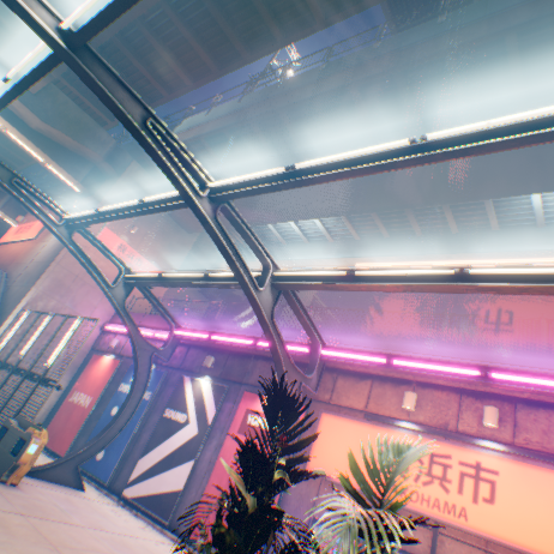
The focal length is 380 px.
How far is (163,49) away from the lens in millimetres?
15584

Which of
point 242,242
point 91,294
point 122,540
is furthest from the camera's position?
point 242,242

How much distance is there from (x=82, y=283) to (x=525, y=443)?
66.3ft

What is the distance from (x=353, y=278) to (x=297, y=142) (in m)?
10.6

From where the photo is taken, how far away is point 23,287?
19836mm

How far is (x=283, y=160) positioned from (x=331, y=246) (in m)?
6.21

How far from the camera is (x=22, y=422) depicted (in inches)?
464

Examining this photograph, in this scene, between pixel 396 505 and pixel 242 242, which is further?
pixel 242 242

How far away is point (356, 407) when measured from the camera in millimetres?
11228

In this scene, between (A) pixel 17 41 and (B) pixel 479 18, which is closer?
(B) pixel 479 18

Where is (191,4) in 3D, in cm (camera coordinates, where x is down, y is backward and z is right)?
(-1014, -1358, -317)

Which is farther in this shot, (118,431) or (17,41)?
(17,41)

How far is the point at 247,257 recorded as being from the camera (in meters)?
26.6

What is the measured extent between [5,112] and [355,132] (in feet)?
57.9

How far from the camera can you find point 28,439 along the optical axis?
10.7 meters

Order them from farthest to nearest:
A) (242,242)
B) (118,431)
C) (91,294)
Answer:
(242,242) → (91,294) → (118,431)

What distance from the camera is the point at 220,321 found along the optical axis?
16744 millimetres

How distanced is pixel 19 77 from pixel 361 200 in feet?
57.7

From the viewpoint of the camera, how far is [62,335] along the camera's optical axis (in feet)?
65.9

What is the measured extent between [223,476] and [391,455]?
28.8ft

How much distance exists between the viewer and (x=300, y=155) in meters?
18.3

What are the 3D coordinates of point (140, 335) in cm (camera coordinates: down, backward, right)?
(216, -1505, -518)

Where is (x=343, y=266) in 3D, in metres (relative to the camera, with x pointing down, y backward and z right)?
(-0.67, -22.41, 3.93)
